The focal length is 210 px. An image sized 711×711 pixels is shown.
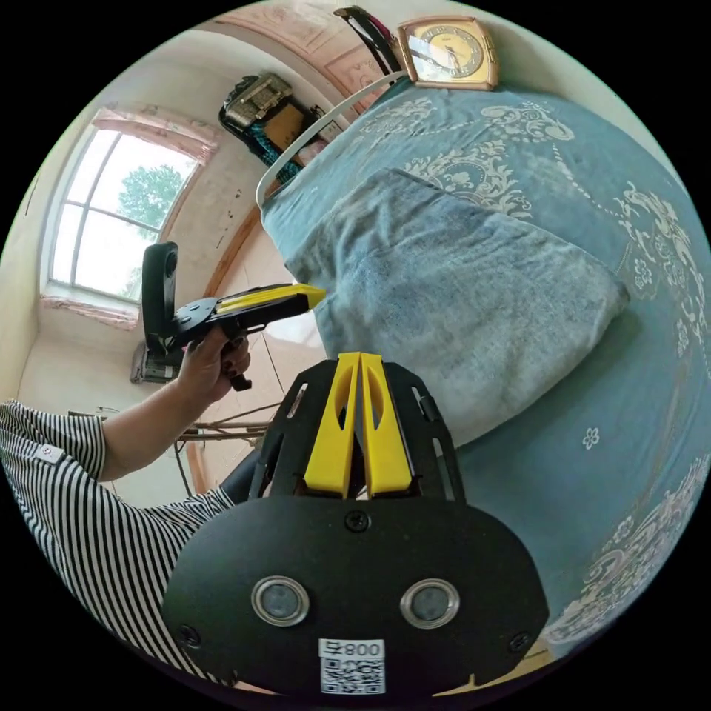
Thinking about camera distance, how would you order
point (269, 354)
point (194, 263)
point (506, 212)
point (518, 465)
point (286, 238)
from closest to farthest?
point (518, 465)
point (506, 212)
point (286, 238)
point (269, 354)
point (194, 263)

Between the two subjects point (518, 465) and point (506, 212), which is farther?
point (506, 212)

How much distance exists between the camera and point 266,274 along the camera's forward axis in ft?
7.38

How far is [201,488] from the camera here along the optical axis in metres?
2.61

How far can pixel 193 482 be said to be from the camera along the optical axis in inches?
102.60

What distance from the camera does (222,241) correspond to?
9.636 feet

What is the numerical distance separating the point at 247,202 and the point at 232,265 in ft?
3.87

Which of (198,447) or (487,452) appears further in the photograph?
(198,447)

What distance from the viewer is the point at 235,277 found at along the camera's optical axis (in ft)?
9.45

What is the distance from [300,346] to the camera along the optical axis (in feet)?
5.42

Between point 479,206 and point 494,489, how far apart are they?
0.47 metres

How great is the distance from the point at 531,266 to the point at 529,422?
0.758 feet

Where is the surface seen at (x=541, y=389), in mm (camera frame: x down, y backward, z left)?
(37, -209, -239)

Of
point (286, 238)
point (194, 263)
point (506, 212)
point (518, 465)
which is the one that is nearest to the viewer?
point (518, 465)

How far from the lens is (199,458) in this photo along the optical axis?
9.404 feet

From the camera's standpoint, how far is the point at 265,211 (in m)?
0.80

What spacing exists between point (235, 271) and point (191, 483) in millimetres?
3846

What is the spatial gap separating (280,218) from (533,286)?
90.8 cm

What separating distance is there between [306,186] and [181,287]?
402.7 cm

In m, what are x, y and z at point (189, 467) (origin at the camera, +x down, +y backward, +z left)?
(1.938, -2.734, 3.122)

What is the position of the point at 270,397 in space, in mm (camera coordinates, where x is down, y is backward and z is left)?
(321, -1758, 803)

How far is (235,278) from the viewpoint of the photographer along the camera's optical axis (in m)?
2.88

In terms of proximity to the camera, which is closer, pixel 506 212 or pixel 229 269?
pixel 506 212
